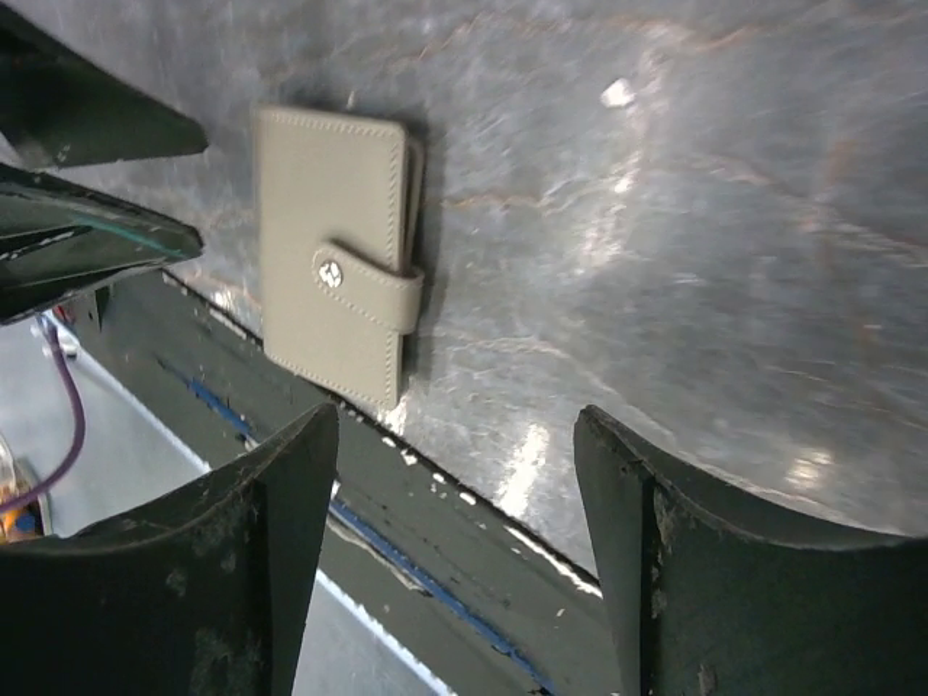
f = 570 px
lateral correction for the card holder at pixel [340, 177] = 3.7 cm to the left
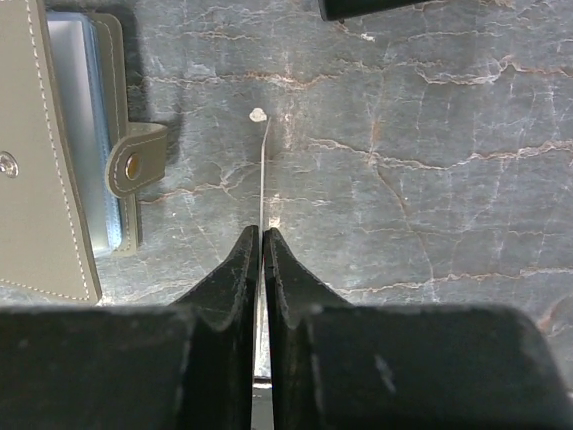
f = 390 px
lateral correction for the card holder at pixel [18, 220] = 8.2 cm to the left
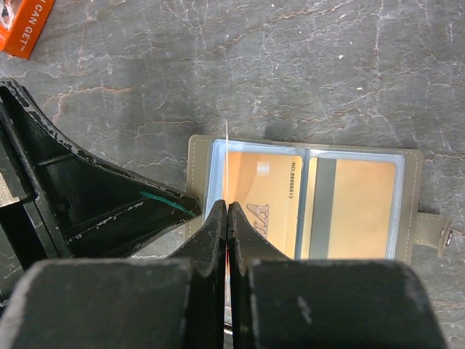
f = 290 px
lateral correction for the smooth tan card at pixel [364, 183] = 9.3 cm to the right
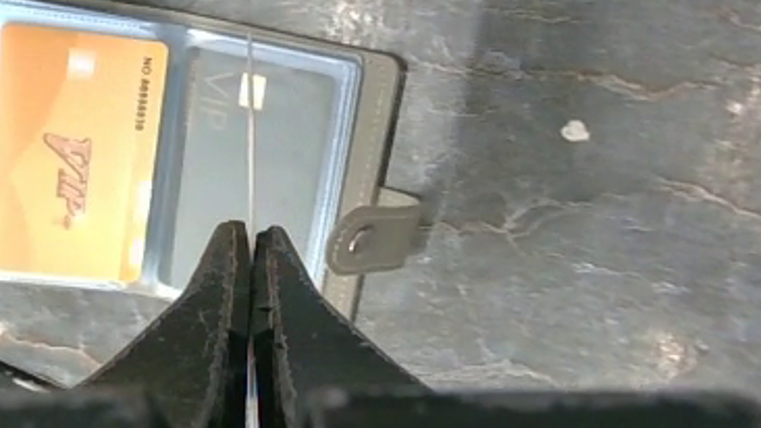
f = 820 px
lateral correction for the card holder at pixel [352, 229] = 3.0 cm to the right
